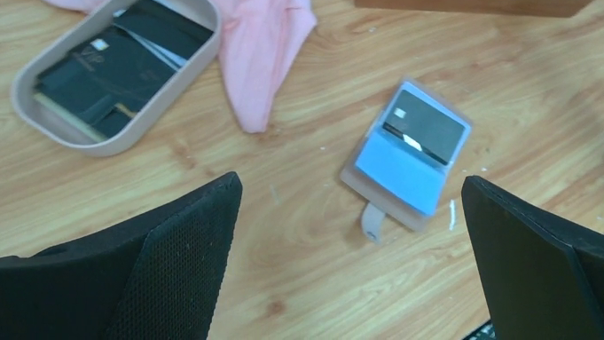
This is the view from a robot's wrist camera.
The gap between the jaw tips and the small white scrap at 451,226 is about 30.5 centimetres.
